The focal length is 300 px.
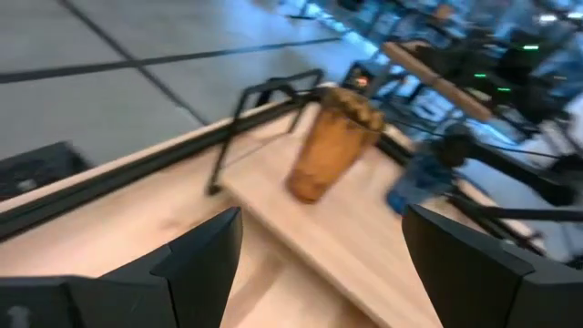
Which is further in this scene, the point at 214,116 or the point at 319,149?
the point at 214,116

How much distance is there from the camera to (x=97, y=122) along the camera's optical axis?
147.7 centimetres

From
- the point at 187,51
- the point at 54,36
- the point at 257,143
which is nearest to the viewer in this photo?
the point at 257,143

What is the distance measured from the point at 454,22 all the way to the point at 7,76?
3.773 m

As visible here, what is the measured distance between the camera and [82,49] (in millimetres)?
1821

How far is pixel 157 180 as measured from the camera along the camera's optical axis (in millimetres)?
408

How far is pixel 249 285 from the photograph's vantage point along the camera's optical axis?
0.362m

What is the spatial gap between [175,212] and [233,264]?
1.063ft

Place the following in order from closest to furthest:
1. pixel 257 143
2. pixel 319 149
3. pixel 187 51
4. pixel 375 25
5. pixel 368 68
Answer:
pixel 319 149 < pixel 257 143 < pixel 187 51 < pixel 368 68 < pixel 375 25

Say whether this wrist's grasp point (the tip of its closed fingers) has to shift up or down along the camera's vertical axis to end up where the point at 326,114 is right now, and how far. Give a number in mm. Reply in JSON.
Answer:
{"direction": "up", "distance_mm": 83}

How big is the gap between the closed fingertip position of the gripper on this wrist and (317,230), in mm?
316

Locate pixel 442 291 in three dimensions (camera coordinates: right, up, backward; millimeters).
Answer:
(42, -35, -83)

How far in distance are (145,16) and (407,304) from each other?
290.7 cm

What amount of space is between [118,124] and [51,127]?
27.8 cm

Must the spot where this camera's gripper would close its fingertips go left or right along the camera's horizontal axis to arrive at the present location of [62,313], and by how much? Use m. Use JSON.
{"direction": "left", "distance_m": 0.039}

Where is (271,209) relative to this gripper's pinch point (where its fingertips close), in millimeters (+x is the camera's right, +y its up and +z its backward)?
(-41, -38, -296)

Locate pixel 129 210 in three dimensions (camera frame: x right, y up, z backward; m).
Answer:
(-0.203, -0.054, -0.361)

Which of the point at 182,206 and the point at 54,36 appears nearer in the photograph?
the point at 182,206

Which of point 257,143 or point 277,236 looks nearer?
point 277,236

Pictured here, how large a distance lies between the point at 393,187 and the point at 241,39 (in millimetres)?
2855

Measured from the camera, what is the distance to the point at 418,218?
3.74 inches

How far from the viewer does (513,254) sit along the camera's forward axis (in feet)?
0.218

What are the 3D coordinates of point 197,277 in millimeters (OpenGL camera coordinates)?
(-23, -26, -69)

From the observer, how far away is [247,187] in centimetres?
41.4

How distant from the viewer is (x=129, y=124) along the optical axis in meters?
1.568

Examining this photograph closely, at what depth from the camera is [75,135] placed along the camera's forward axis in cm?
136.7

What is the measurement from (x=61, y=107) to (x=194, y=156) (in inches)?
55.64
